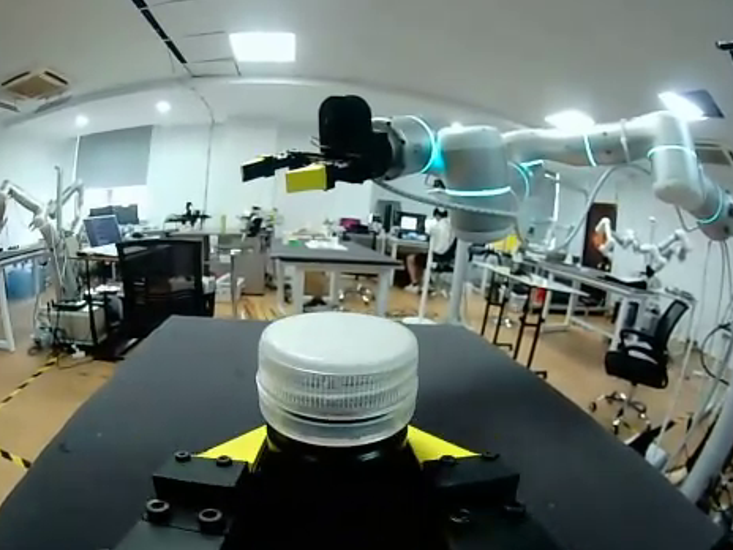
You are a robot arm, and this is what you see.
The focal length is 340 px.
Tell me if the spot at (364, 430) is beyond 3.9 inches from the camera. Yes or no? no
please estimate depth for the spot at (351, 29)
A rough figure will do. around 83 inches
I'd like the distance from the camera to the bottle at (335, 542). A rough figure will do. around 3 inches
Next, the distance between the spot at (184, 376) and the cap at (338, 375). A rough figure will do. around 17 inches
Estimate the real-world distance between the bottle at (335, 542) and the spot at (452, 82). A rough figure will do. around 139 inches
